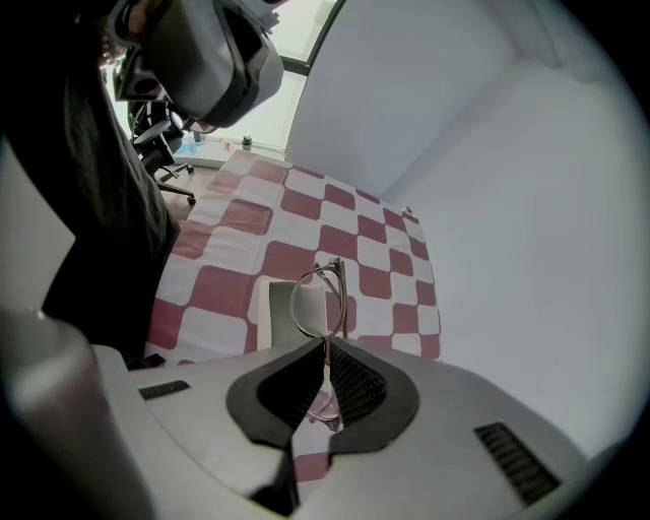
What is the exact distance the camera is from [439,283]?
86.3 centimetres

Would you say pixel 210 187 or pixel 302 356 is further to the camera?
pixel 210 187

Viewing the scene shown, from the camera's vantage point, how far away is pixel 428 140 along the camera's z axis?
0.923 m

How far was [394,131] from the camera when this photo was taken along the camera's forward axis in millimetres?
904

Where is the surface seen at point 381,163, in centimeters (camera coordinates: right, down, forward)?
(48.2, -86.0, 118.0)

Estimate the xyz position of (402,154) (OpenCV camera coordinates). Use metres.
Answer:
(0.650, -0.904, 1.083)

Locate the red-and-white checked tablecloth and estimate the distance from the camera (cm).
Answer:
(376, 245), 35.3 cm

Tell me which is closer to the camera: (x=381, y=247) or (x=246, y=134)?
(x=381, y=247)

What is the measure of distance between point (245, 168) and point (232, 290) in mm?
274

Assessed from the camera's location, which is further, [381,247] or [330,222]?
[381,247]

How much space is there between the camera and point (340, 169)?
49.33 inches

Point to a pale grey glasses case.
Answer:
[278, 317]

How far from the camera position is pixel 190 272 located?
18.6 centimetres

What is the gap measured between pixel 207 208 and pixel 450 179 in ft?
4.278

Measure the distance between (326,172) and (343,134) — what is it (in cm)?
37.5

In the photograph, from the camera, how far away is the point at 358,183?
4.601 feet

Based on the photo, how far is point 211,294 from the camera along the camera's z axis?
0.190 meters

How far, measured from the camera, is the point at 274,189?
0.301 metres

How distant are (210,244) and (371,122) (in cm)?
126.9
